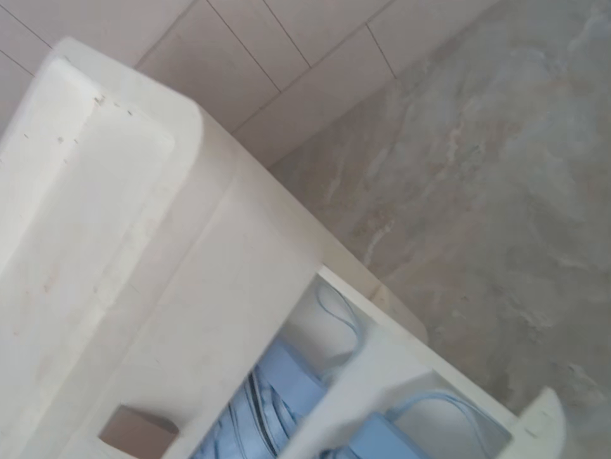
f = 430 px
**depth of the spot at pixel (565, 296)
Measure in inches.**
12.5 inches

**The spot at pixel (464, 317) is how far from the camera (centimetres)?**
34.5 centimetres

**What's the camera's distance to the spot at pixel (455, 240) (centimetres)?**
37.8 centimetres

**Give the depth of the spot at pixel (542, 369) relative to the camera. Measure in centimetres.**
30.3 centimetres

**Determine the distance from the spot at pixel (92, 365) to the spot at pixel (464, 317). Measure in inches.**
10.9 inches

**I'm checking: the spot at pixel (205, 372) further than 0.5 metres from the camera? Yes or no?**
no

